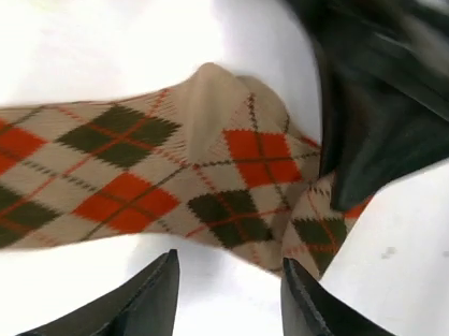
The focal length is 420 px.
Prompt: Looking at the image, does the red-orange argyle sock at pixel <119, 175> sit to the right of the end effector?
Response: No.

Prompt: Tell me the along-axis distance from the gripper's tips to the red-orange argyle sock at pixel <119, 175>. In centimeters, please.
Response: About 7.9 centimeters.

